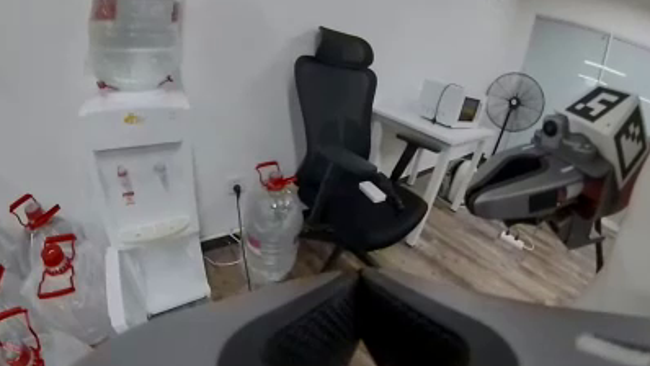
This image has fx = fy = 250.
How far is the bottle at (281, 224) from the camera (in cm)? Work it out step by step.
True size: about 23.2 cm
Endpoints: (248, 219), (301, 228)
Apparent size = sqrt((301 - 248)^2 + (228 - 219)^2) = 54 px
Distance = focal length * true size / apparent size = 250 * 23.2 / 54 = 107.4 cm
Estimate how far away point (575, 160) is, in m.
0.191
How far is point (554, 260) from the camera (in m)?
1.540
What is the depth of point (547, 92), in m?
2.982
